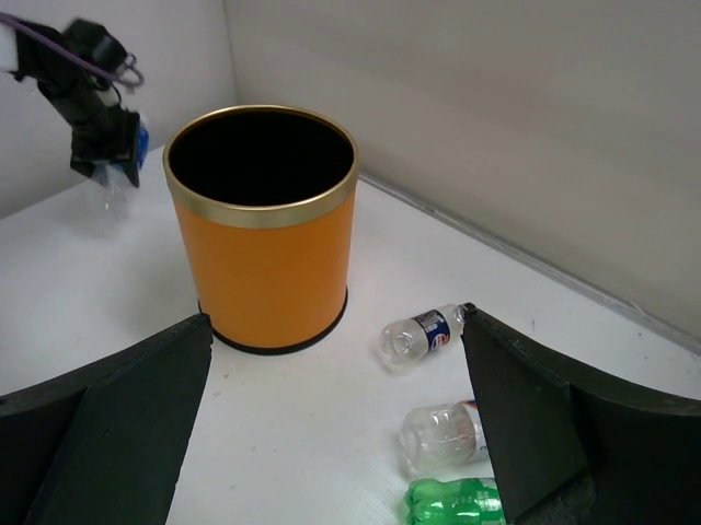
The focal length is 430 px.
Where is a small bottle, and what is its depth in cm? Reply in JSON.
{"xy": [422, 337], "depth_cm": 59.1}
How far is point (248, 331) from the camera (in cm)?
58.1
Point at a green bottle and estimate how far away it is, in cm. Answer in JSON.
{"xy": [456, 501], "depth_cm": 45.6}
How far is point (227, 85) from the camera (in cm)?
108.6
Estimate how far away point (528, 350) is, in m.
0.10
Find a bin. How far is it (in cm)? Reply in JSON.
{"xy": [264, 240], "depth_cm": 45.3}
